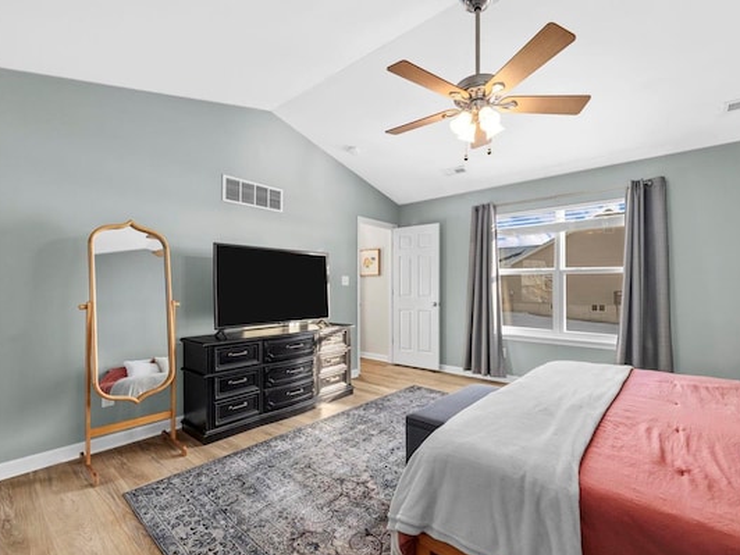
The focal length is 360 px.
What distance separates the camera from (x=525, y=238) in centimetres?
451

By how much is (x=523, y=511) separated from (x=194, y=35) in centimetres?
310

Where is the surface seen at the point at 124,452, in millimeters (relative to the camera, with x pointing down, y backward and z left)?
(1323, -2756, 1842)

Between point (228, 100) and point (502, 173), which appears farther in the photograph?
point (502, 173)

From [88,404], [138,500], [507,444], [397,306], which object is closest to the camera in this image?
[507,444]

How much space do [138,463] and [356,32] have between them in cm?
339

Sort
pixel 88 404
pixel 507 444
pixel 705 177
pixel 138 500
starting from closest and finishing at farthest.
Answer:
pixel 507 444
pixel 138 500
pixel 88 404
pixel 705 177

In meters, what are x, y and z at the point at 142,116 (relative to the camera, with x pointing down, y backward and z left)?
(-1.31, -3.04, 1.85)

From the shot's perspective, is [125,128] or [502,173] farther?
[502,173]

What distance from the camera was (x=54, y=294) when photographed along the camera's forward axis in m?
2.61

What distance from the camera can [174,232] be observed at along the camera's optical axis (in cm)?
323

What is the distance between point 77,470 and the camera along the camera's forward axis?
8.19 ft

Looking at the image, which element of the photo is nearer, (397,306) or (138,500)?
(138,500)

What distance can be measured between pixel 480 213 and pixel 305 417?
3231 millimetres

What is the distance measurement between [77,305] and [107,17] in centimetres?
188

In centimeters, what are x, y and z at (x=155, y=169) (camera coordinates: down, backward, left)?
(-91, -311, 179)

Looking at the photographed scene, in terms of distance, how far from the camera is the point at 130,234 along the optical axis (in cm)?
281

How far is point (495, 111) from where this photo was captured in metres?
1.90

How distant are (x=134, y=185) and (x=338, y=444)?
2.63 m

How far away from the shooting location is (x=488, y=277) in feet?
14.9

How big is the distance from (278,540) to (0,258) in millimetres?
2490

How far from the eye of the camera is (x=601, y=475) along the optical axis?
3.74 ft

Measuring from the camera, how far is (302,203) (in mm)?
4287
